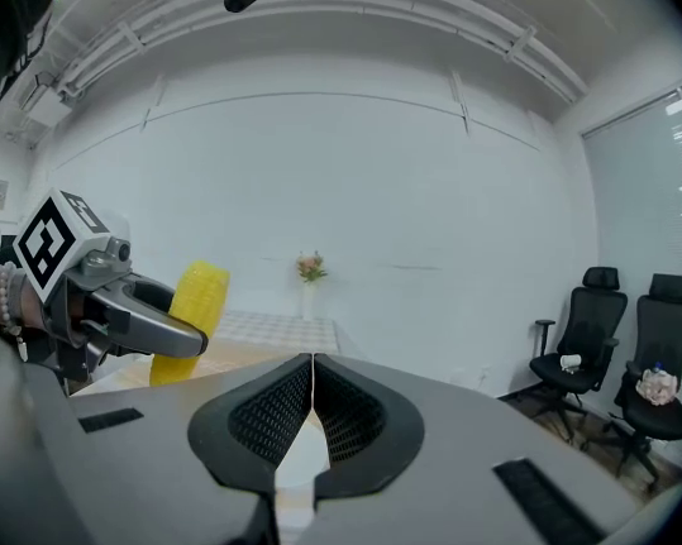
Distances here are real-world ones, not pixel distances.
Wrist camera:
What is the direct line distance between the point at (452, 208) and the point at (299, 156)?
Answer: It comes to 0.945 meters.
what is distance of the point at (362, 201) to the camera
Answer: The depth is 0.990 meters.
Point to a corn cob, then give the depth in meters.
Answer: (191, 321), 0.135 meters
